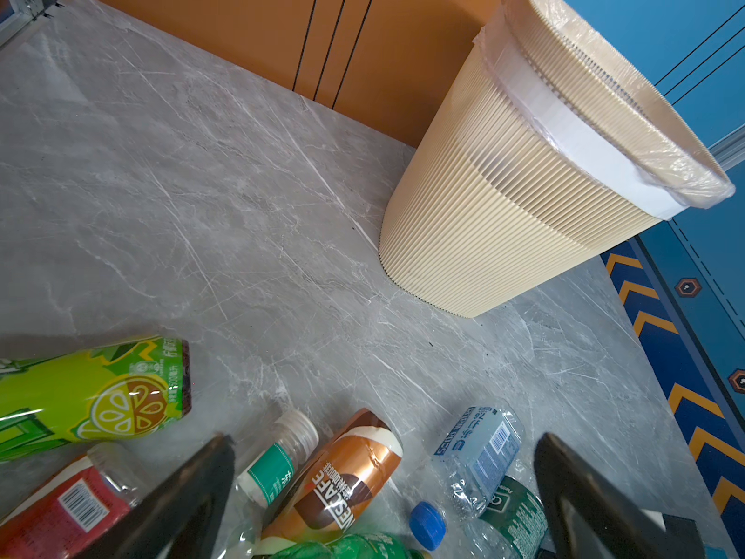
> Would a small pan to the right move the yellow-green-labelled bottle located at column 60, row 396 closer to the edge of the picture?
yes
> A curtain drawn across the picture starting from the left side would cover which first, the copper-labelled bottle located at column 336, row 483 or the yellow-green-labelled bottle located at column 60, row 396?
the yellow-green-labelled bottle
